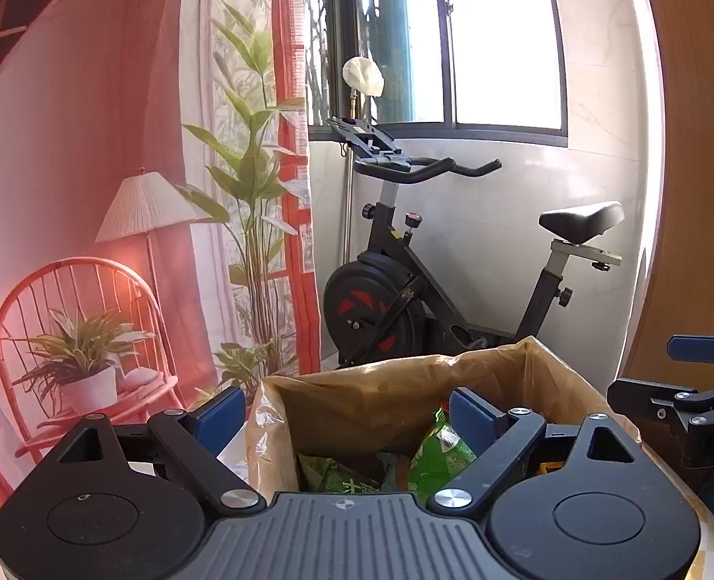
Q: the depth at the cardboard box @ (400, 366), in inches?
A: 14 inches
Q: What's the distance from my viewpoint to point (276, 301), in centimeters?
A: 99 centimeters
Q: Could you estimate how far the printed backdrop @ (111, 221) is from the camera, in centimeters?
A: 58 centimeters
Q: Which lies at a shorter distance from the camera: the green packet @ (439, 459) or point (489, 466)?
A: Point (489, 466)
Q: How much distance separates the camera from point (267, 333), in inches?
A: 39 inches
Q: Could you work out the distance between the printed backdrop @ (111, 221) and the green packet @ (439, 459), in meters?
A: 0.69 meters
